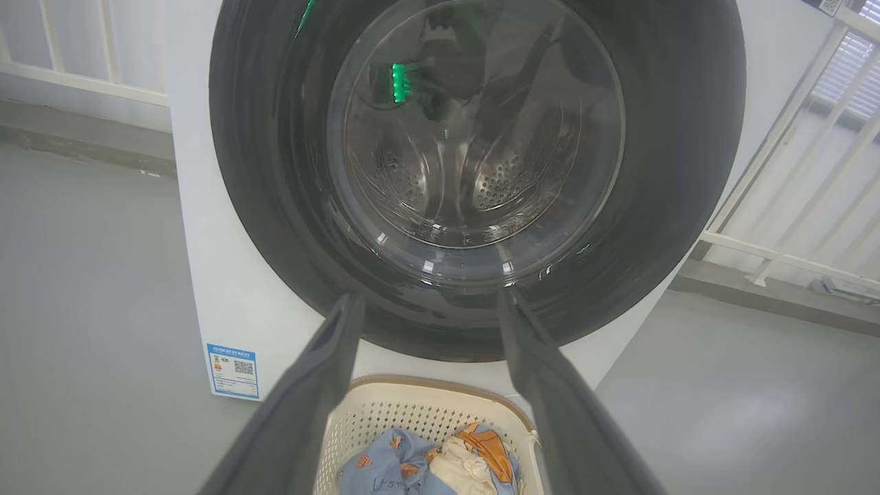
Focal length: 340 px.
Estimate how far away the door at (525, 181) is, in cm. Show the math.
Real size ≈ 45.9 cm
Opposite edges: (224, 181), (725, 181)
Apparent size = 725 - 224 = 501 px
Depth = focal length * real size / apparent size = 340 * 45.9 / 501 = 31.1 cm
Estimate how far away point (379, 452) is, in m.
0.463
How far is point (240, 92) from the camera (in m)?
0.277
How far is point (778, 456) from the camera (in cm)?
67.5
